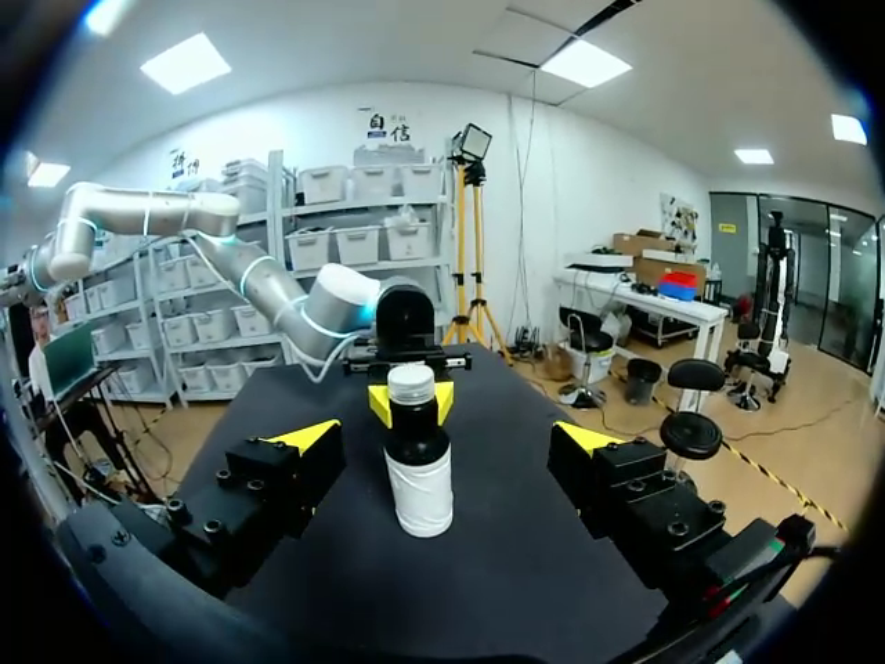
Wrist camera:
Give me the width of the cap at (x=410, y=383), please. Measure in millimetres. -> 37 millimetres
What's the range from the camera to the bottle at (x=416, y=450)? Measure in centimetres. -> 23.1 centimetres
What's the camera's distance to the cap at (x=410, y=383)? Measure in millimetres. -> 227 millimetres
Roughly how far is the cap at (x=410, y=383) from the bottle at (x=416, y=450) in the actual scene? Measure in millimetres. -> 60 millimetres
